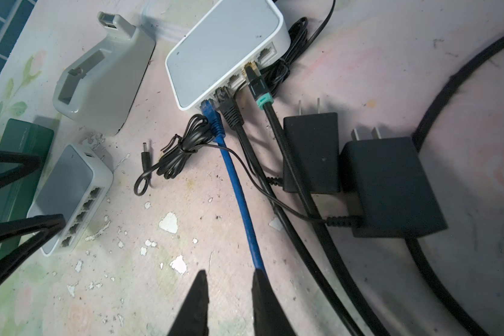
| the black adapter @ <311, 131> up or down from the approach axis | up |
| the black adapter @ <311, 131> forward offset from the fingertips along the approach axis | 6.8 cm |
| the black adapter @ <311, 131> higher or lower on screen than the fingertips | higher |
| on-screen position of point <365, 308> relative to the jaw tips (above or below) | below |
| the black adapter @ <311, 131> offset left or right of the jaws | right: 5.8 cm |
